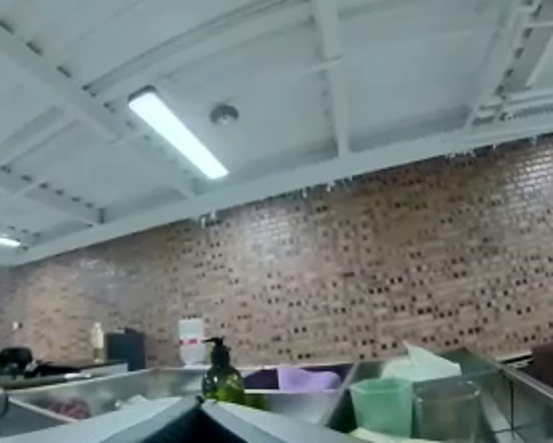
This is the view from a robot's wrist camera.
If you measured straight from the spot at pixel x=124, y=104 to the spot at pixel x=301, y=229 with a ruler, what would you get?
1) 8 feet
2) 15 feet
1
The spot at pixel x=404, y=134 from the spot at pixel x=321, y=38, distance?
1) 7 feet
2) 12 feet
1
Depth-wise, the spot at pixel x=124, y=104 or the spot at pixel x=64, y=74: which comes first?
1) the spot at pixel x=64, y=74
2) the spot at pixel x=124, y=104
1
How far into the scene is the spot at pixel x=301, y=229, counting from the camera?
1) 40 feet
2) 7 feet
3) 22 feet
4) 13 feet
4
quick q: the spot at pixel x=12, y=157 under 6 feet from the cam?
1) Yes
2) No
2
